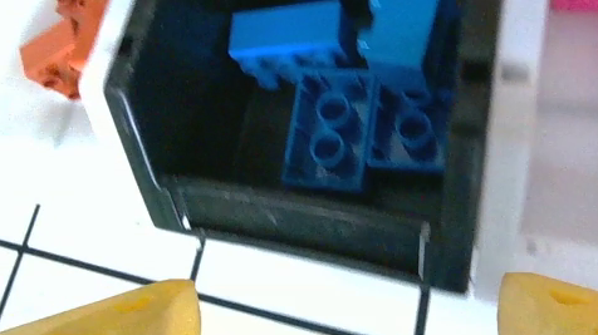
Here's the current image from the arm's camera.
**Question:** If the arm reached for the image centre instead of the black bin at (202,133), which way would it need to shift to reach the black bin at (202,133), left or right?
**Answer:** left

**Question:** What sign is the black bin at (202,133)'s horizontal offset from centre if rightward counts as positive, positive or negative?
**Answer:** negative

